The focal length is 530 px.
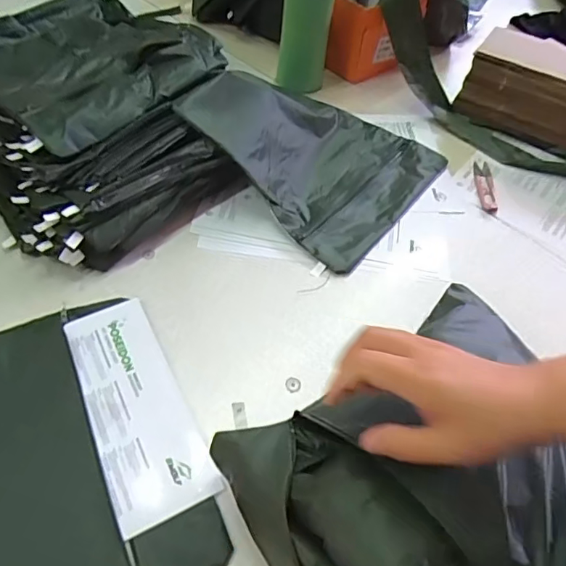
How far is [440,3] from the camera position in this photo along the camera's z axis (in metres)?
0.86

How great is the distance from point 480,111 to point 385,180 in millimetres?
233

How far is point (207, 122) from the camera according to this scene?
593mm

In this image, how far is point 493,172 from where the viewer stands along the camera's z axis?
0.73m

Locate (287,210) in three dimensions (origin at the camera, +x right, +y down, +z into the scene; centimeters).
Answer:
(0.6, -8.6, 62.0)

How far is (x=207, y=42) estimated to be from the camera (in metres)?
0.72

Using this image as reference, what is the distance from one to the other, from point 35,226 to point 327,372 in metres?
0.33

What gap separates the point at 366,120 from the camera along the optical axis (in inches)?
30.41

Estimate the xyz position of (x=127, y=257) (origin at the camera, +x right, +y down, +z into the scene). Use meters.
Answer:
(-0.166, -0.027, 0.561)

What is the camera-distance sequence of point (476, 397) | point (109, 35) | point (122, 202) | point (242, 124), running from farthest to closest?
point (109, 35) → point (242, 124) → point (122, 202) → point (476, 397)

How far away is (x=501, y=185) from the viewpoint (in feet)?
2.37

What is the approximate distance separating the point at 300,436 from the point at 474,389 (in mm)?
145

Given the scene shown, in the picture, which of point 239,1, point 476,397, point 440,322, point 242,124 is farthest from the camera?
point 239,1

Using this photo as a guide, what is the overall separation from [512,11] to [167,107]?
1.03 metres

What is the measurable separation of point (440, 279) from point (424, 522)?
1.056 ft

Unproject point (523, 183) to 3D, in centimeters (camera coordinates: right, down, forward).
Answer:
(33.6, -13.8, 73.4)

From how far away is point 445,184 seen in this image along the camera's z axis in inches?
27.29

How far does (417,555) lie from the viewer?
0.32 m

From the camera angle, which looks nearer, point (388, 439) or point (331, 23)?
point (388, 439)

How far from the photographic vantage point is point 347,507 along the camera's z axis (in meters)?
0.34

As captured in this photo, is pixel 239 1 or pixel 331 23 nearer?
pixel 331 23

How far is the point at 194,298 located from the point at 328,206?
208 millimetres
